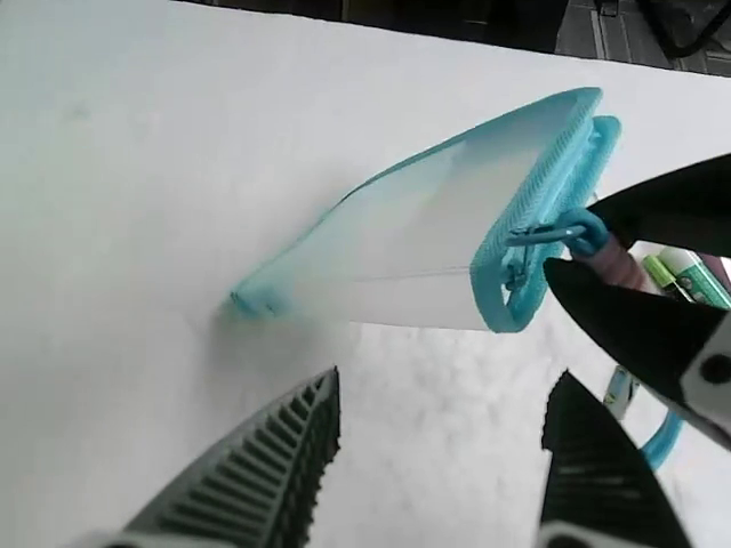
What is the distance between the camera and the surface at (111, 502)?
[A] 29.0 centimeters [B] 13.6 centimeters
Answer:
A
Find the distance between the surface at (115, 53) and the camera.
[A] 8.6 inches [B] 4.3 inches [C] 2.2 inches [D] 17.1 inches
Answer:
D
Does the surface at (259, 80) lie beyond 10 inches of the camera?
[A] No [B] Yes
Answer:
B
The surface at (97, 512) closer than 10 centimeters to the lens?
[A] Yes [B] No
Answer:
B
